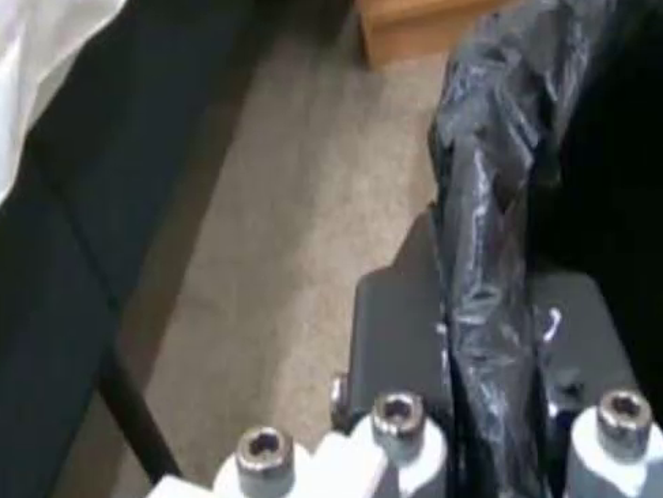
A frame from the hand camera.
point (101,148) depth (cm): 51
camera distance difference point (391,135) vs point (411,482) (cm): 84
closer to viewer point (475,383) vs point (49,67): point (475,383)
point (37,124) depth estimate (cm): 44
